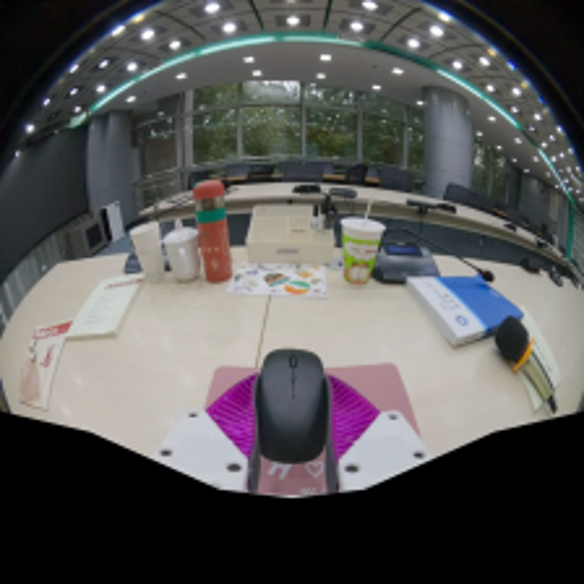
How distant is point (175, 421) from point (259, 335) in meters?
0.190

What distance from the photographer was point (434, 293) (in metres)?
0.417

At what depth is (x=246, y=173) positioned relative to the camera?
3.924 metres

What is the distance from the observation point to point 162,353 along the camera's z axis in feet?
1.034

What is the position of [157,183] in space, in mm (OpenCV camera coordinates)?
(-3241, -2588, 4322)

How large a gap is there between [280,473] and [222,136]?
5.558 meters

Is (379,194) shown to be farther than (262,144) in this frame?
No

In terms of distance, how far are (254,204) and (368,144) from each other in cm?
444.7

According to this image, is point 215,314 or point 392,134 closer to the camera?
point 215,314

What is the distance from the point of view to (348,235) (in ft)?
1.410

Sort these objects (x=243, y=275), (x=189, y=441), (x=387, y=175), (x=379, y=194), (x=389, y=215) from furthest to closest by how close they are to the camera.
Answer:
1. (x=387, y=175)
2. (x=379, y=194)
3. (x=389, y=215)
4. (x=243, y=275)
5. (x=189, y=441)

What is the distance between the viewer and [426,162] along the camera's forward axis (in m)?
3.105

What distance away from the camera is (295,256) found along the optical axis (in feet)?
1.860

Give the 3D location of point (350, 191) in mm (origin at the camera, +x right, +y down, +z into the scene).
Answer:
(426, -729, 1521)

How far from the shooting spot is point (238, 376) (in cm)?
28.7

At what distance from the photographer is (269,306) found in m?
0.426

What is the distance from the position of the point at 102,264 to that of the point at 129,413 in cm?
69.8

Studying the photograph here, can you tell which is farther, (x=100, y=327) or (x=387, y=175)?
(x=387, y=175)

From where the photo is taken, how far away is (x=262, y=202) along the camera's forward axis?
152.0 cm

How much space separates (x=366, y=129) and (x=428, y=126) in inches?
70.85

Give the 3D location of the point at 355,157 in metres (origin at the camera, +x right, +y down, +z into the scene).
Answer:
(1.476, -3.108, 4.508)

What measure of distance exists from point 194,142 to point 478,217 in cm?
550.4

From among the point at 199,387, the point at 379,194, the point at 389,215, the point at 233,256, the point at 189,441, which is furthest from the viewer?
the point at 379,194
